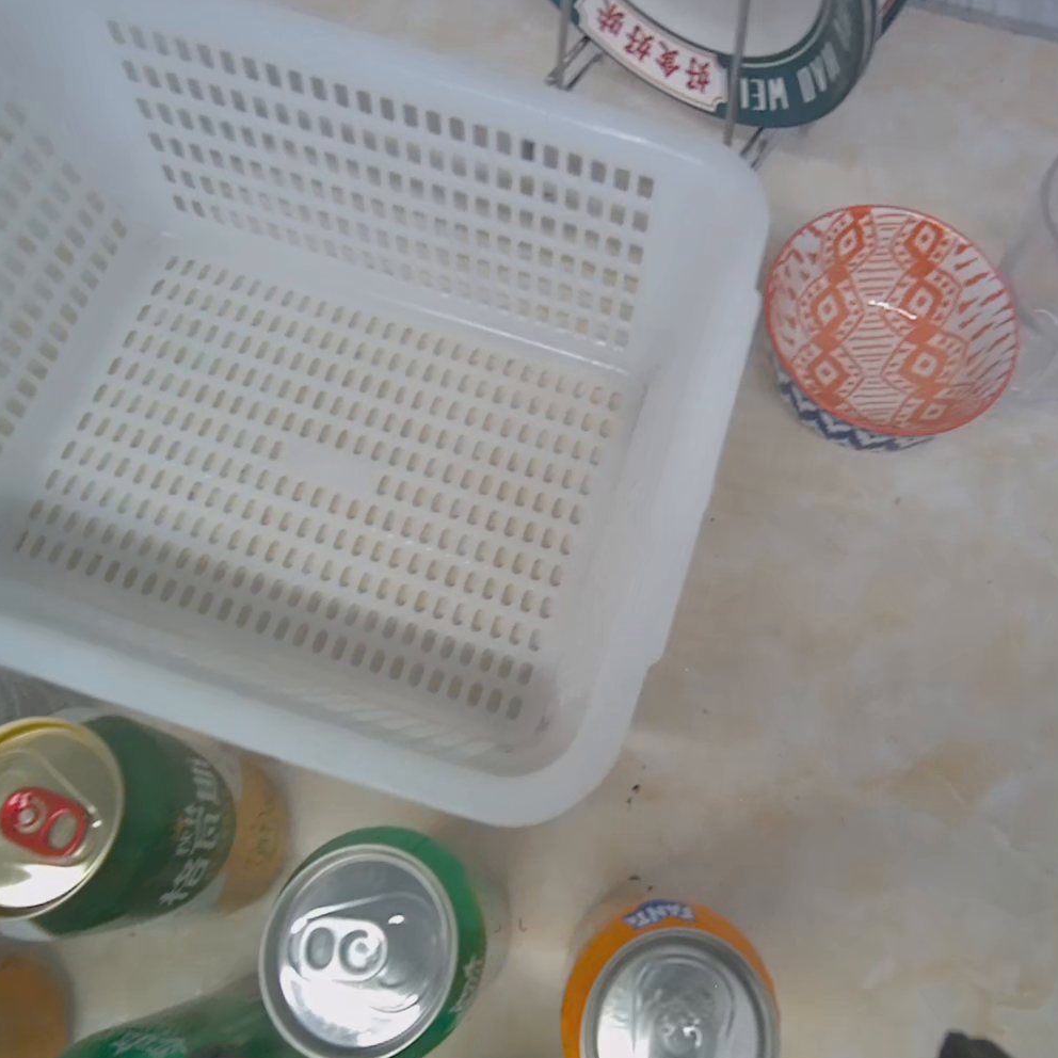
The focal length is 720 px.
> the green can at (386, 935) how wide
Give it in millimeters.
60
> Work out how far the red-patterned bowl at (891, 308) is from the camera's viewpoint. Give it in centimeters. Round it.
37
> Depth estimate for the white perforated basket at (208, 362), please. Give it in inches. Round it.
14
